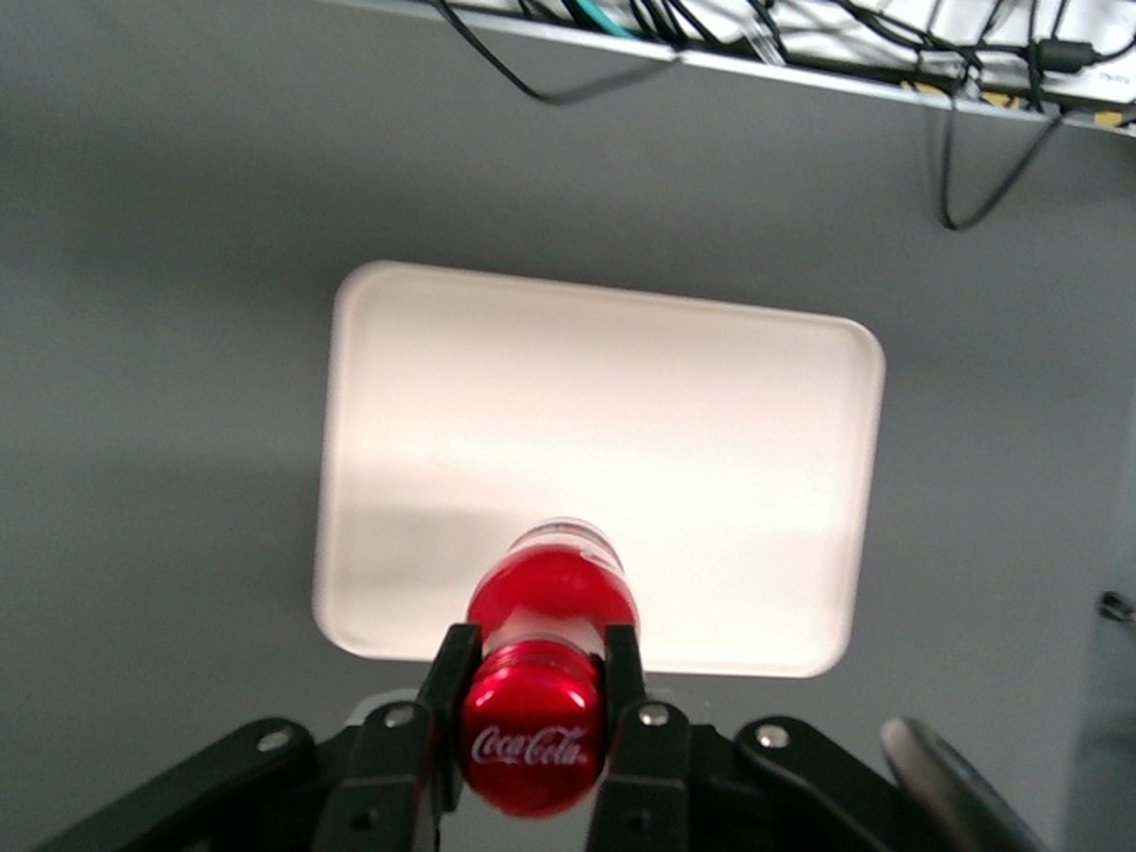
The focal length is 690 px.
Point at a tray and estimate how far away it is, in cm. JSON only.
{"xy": [746, 444], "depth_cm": 49.3}
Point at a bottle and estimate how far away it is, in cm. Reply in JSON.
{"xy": [542, 675], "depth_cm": 12.0}
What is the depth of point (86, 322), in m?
0.432
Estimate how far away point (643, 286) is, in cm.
47.7
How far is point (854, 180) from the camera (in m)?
0.492
